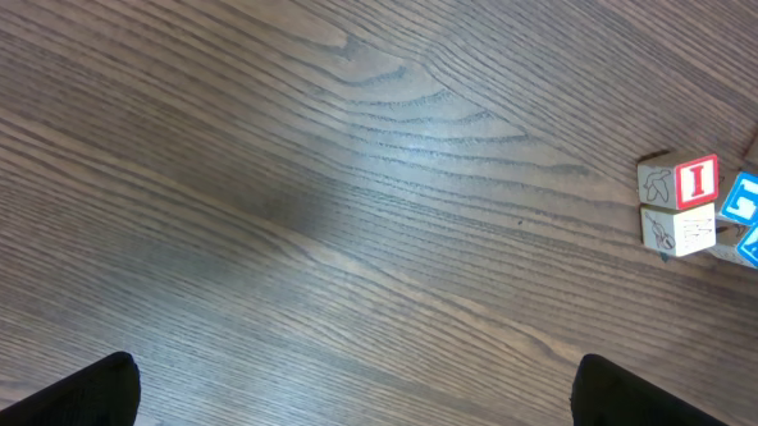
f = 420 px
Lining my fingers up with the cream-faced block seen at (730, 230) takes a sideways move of 26.7 cm to the right.
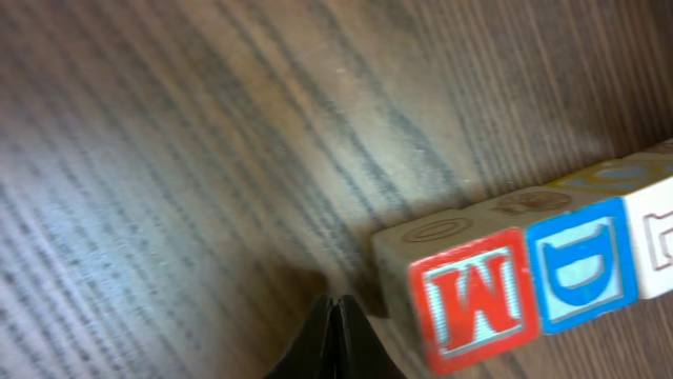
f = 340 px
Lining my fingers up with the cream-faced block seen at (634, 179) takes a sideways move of 8.5 cm to the right.
